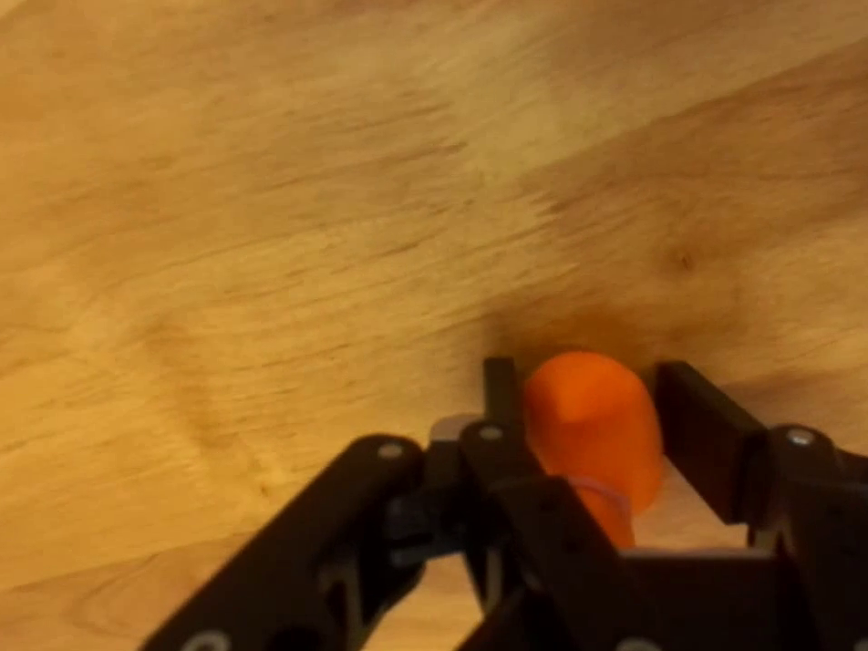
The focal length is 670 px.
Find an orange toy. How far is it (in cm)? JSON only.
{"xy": [589, 411], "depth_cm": 14.8}
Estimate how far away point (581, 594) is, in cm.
7.7
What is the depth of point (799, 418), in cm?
16.6
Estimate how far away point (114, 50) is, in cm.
14.9
